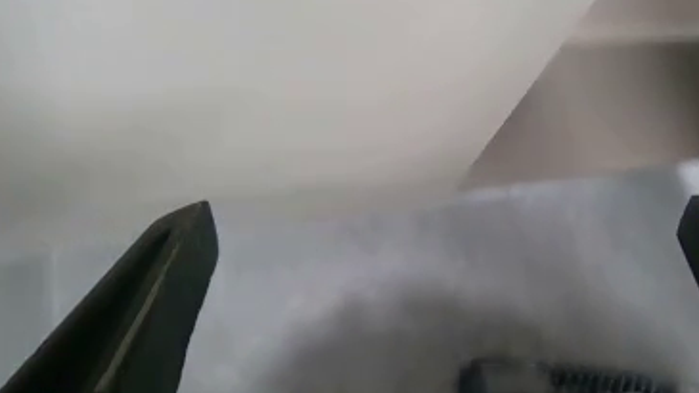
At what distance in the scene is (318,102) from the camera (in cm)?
38.6

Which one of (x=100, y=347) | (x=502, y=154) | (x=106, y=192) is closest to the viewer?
(x=100, y=347)

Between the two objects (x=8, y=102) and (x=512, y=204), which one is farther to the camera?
(x=512, y=204)

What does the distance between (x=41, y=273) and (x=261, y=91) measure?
0.446 meters

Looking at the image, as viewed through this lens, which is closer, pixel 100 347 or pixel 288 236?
pixel 100 347

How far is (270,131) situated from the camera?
1.360 feet

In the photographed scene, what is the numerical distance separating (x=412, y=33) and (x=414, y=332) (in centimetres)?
47.4

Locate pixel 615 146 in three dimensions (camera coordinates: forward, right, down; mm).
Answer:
(681, 296, -56)

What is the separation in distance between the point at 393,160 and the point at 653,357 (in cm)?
48.4

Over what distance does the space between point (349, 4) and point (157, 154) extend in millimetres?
187

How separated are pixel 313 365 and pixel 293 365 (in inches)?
0.85

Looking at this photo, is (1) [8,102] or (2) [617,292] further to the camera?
(2) [617,292]

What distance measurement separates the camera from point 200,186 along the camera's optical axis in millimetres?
489

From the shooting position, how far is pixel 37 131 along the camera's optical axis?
0.363 metres

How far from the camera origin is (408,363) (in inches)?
28.39

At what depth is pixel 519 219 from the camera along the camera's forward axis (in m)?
0.781

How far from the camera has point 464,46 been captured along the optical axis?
35.0cm

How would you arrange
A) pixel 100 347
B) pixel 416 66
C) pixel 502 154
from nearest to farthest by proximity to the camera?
pixel 100 347 → pixel 416 66 → pixel 502 154

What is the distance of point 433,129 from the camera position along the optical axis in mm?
458

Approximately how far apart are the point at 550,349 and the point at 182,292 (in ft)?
2.292

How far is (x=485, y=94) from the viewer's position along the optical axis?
41.8 cm

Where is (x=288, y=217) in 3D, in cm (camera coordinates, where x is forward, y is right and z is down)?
(61.5, -5.9, 2.1)

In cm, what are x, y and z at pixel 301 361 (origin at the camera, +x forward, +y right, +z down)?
(71.1, -5.5, 18.9)
